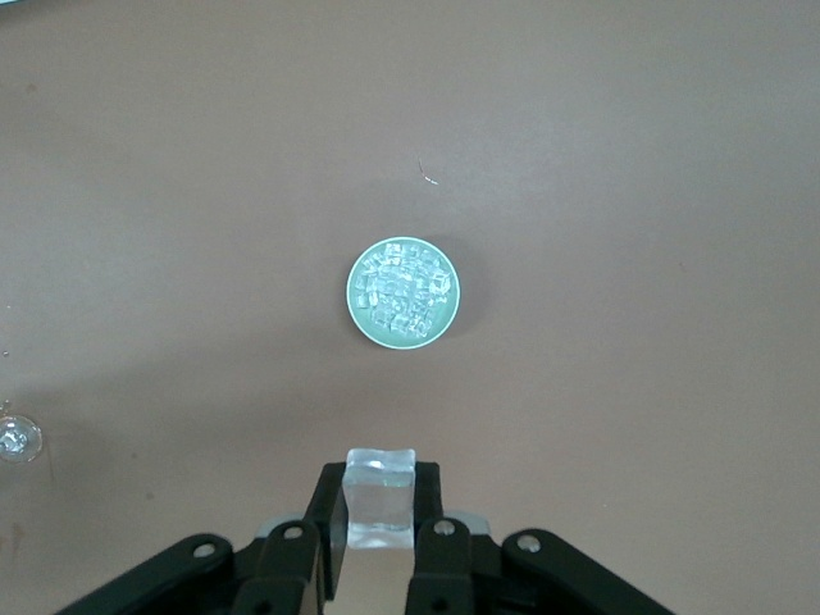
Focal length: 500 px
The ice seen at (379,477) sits 14.7 centimetres from the camera.
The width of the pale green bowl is 13.4 centimetres.
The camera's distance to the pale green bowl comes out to 60.2 centimetres.
